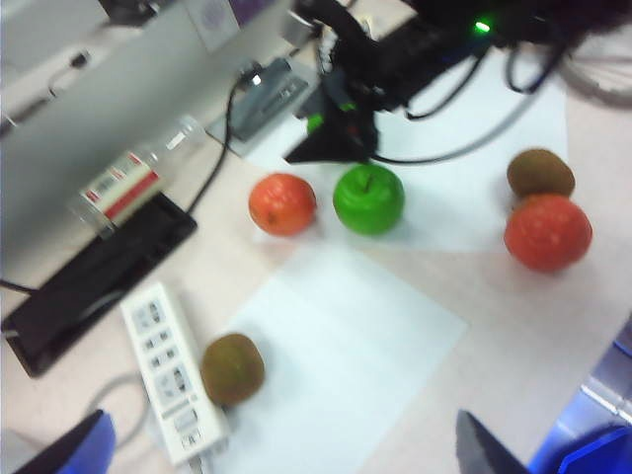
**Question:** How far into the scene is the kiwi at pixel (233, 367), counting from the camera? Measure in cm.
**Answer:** Its depth is about 43.3 centimetres.

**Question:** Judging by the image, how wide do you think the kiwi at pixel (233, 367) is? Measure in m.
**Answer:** 0.061 metres wide.

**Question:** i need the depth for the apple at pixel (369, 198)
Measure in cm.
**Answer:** 47.4 centimetres.

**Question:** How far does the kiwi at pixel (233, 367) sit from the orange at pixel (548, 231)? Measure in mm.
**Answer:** About 322 millimetres.

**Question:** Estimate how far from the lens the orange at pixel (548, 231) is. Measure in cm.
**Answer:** Maybe 41.4 centimetres.

